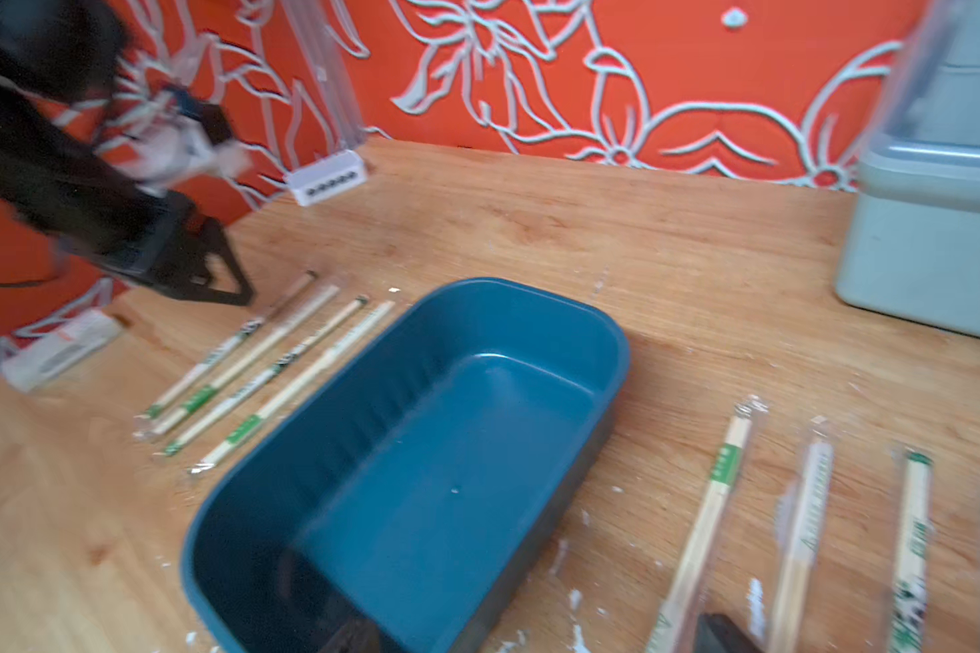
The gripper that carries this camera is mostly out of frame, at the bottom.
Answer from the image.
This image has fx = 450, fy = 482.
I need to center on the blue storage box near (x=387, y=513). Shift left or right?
left
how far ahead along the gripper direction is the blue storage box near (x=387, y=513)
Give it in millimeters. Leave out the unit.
160
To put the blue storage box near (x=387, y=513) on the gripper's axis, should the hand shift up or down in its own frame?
down
